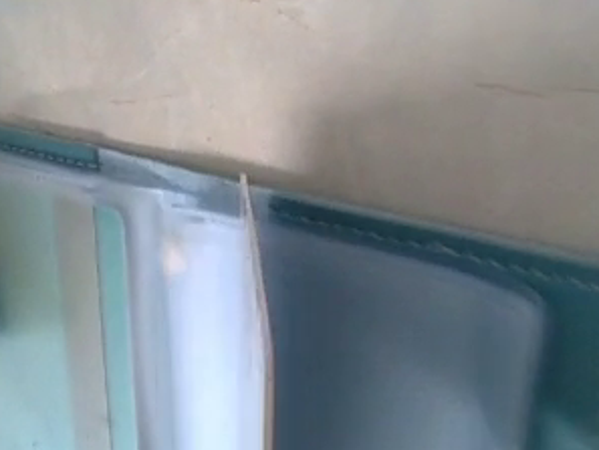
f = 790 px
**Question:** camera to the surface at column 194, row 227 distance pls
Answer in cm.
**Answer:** 13.1 cm

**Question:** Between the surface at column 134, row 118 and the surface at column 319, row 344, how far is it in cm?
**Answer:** 5.6 cm

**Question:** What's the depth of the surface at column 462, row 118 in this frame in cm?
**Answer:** 10.7 cm

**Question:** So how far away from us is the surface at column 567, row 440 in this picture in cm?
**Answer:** 10.0 cm

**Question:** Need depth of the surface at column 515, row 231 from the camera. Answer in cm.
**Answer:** 10.6 cm

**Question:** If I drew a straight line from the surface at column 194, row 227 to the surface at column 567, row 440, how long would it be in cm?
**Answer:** 6.6 cm

